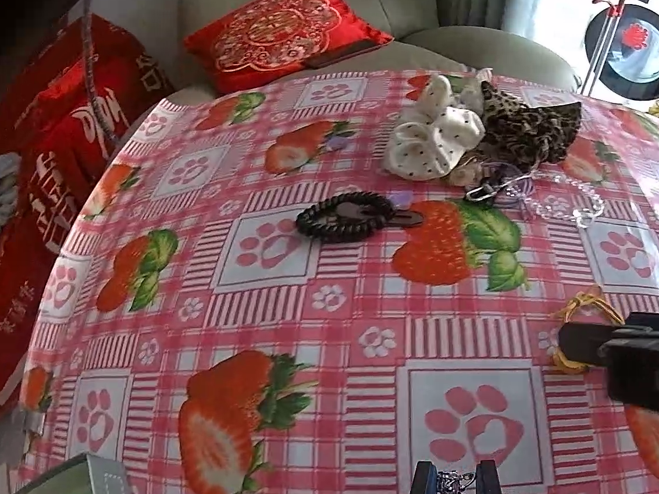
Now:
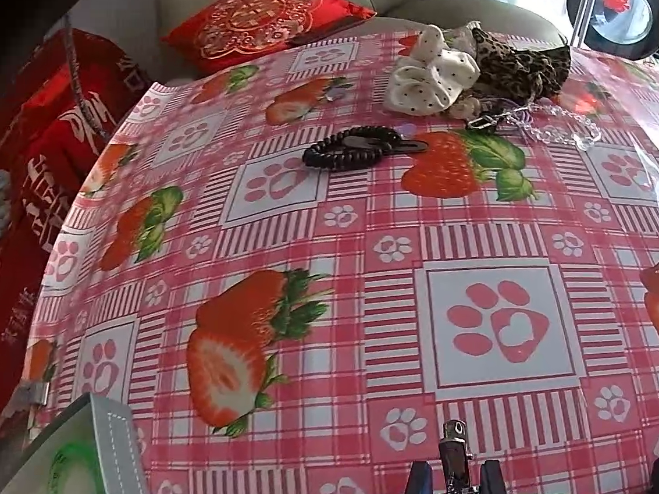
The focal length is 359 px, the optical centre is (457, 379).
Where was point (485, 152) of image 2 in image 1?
[481, 230]
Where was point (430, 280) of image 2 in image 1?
[412, 380]
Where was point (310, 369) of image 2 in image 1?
[294, 461]
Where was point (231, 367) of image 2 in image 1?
[220, 445]
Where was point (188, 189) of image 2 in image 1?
[183, 237]
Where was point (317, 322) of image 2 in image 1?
[301, 415]
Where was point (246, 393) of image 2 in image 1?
[235, 474]
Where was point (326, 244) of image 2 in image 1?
[313, 329]
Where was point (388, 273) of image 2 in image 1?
[371, 369]
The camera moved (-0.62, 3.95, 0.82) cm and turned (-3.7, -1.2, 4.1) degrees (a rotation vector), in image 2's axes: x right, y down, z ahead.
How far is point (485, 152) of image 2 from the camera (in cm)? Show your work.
Match in image 1: (481, 230)
Lens distortion: too large to triangulate
Estimated depth ~ 20.7 cm
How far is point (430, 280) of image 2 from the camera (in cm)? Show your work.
Match in image 1: (412, 380)
Lens distortion: small
Corrected for the turn = (412, 380) rotated by (3.7, 1.2, -4.1) degrees = (419, 360)
Shift in y = 360 - 280 = 80 px
Pixels from centre = 360 - 379 = -19 px
Depth = (focal length * move down - pixels from centre * move ahead) / shift = (359 * 3.95 - (-19) * 0.82) / 80 = (1418.05 - (-15.58)) / 80 = 1433.63 / 80 = 17.9 cm
